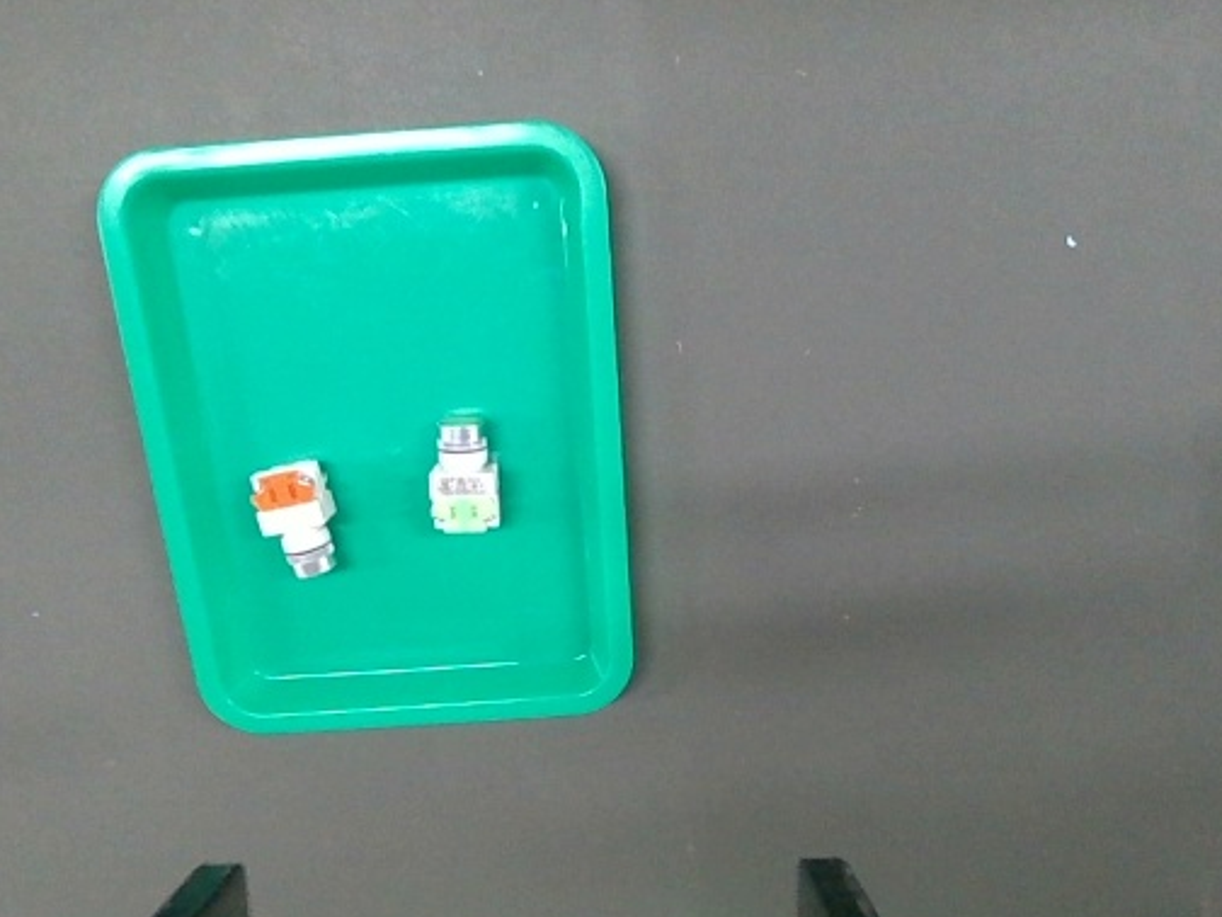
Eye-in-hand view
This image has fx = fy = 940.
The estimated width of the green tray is 26.3cm.
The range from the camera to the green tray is 52.1cm.
